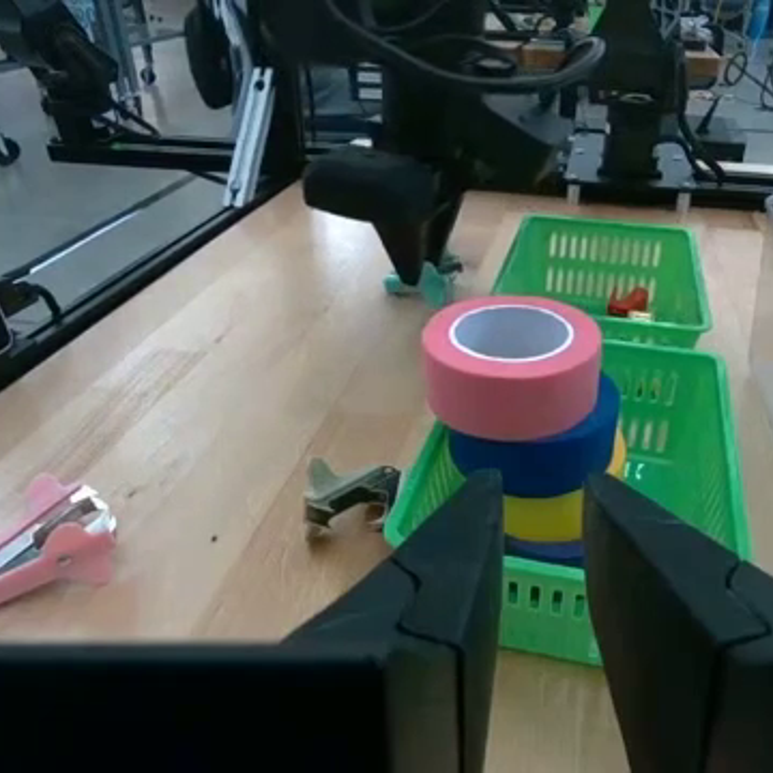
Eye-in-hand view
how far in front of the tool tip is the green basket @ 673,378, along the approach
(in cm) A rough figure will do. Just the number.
21
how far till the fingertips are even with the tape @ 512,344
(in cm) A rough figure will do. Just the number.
13
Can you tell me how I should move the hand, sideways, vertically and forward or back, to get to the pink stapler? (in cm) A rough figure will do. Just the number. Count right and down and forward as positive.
(-17, 9, 12)
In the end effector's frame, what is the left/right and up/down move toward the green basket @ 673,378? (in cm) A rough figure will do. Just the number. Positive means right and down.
(8, 6)
